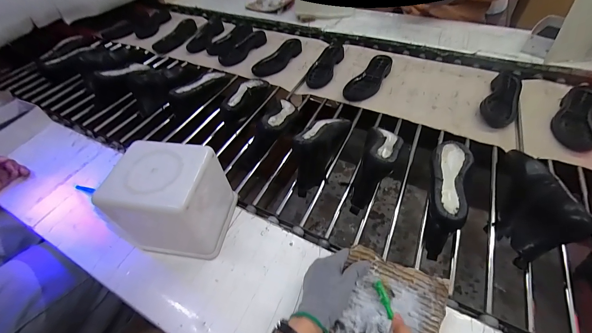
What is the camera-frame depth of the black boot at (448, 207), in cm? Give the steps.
Edge pixels: (448, 140), (436, 260)
Actual size across the view ≈ 26.0 cm
Size in the image = √((448 - 436)² + (260 - 140)²) = 121 px
Focal length ≈ 260 px
Depth = focal length · actual size / size in the image = 260 · 26.0 / 121 = 55.9 cm
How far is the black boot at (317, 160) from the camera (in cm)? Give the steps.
Edge pixels: (339, 118), (298, 196)
Actual size across the view ≈ 20.6 cm
Size in the image = √((339 - 298)² + (196 - 118)²) = 88 px
Depth = focal length · actual size / size in the image = 260 · 20.6 / 88 = 60.9 cm
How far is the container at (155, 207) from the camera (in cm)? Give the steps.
Edge pixels: (91, 200), (237, 200)
Actual size across the view ≈ 25.1 cm
Size in the image = 237 - 91 = 146 px
Depth = focal length · actual size / size in the image = 260 · 25.1 / 146 = 44.7 cm
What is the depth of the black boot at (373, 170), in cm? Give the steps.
Edge pixels: (387, 130), (357, 215)
Actual size across the view ≈ 19.7 cm
Size in the image = √((387 - 357)² + (215 - 130)²) = 90 px
Depth = focal length · actual size / size in the image = 260 · 19.7 / 90 = 56.9 cm
